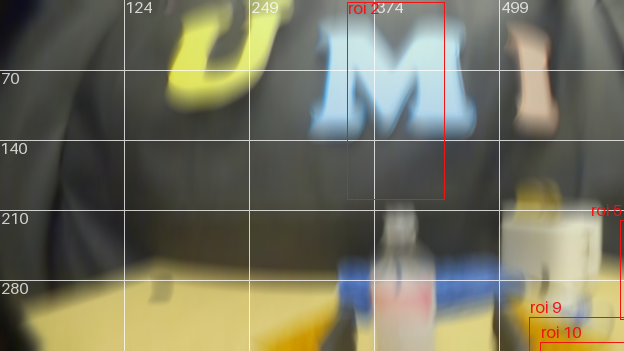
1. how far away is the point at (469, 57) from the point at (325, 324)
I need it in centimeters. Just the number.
75.8
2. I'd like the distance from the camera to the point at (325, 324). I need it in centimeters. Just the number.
12.3
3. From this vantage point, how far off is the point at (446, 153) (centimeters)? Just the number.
60.2
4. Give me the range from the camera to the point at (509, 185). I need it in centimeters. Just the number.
57.0
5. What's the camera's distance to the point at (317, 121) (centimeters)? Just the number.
66.0
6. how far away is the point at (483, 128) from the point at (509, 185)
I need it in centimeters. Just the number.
17.0
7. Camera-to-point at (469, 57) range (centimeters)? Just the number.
61.5
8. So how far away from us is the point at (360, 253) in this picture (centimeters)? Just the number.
62.6
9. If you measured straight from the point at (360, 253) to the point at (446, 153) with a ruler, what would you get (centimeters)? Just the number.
32.5
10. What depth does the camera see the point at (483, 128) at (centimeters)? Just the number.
59.1
